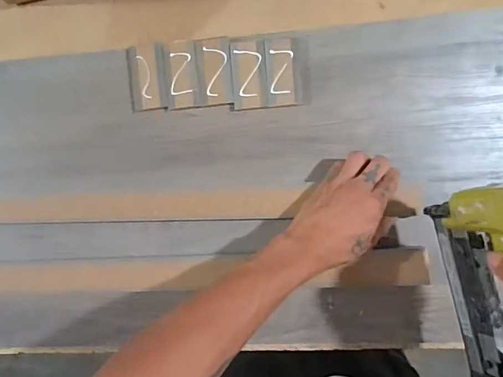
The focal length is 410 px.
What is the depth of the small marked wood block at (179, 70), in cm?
48.7
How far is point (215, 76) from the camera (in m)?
0.479
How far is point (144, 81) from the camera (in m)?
0.488
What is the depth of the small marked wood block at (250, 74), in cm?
47.6
